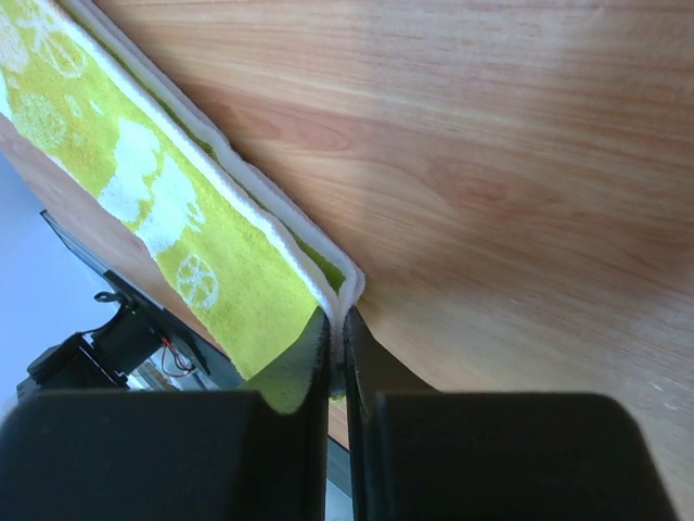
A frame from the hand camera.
So is the towel at (249,263) left of the fingers, or right of them?
left
How far does the hand need to go straight ahead to be even with the towel at (249,263)? Give it in centimetres.
2.3
